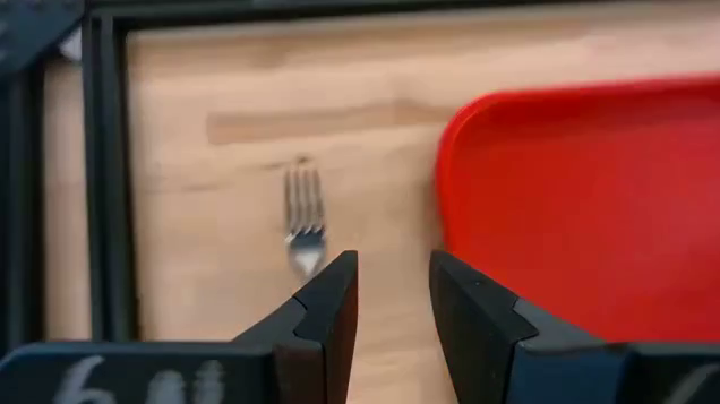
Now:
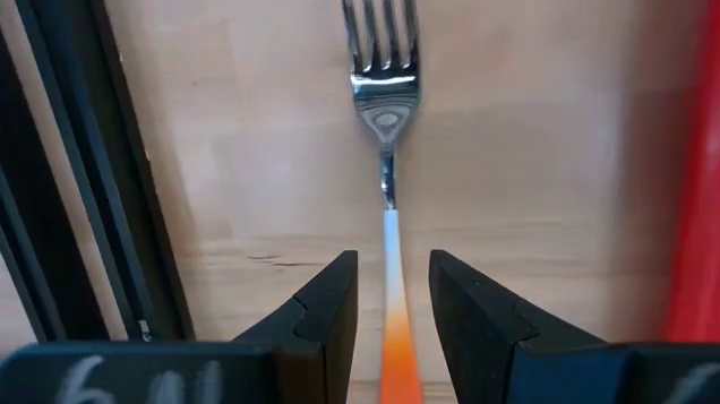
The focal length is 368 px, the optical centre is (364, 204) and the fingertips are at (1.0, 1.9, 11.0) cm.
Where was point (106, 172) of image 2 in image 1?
[115, 298]
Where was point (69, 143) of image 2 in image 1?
[95, 277]
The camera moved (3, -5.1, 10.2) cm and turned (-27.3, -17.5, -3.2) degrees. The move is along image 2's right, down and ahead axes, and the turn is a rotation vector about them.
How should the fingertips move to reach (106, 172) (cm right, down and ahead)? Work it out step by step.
In image 1: (115, 298)
Lens distortion: small
Corrected for the turn = (115, 298) rotated by (27.3, 17.5, 3.2) degrees = (256, 108)
Parallax in x = 256 − 106 = 150 px
Pixels from centre = 256 − 364 = -108 px
Depth = (focal length × move right − pixels from centre × move ahead) / parallax = (368 × 3 − (-108) × 10.2) / 150 = (1104 − (-1101.6)) / 150 = 2205.6 / 150 = 14.7 cm
Right of the camera = (x − centre x) × depth / focal length = (106 − 364) × 14.7 / 368 = -10.3 cm
Down from the camera = (y − centre y) × depth / focal length = (172 − 204) × 14.7 / 368 = -1.3 cm
Offset = (right, down, depth) − fingertips = (-10.3, -1.3, 14.7) − (1.0, 1.9, 11.0) = (-11.3, -3.2, 3.7) cm
Between the fingers? no
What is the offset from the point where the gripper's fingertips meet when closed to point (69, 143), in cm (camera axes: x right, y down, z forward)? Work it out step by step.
In image 1: (95, 277)
Lens distortion: small
Corrected for the turn = (95, 277) rotated by (27.3, 17.5, 3.2) degrees = (237, 88)
Parallax in x = 237 − 69 = 168 px
Pixels from centre = 237 − 364 = -127 px
Depth = (focal length × move right − pixels from centre × move ahead) / parallax = (368 × 3 − (-127) × 10.2) / 168 = (1104 − (-1295.4)) / 168 = 2399.4 / 168 = 14.3 cm
Right of the camera = (x − centre x) × depth / focal length = (69 − 364) × 14.3 / 368 = -11.5 cm
Down from the camera = (y − centre y) × depth / focal length = (143 − 204) × 14.3 / 368 = -2.4 cm
Offset = (right, down, depth) − fingertips = (-11.5, -2.4, 14.3) − (1.0, 1.9, 11.0) = (-12.5, -4.3, 3.3) cm
Between the fingers? no
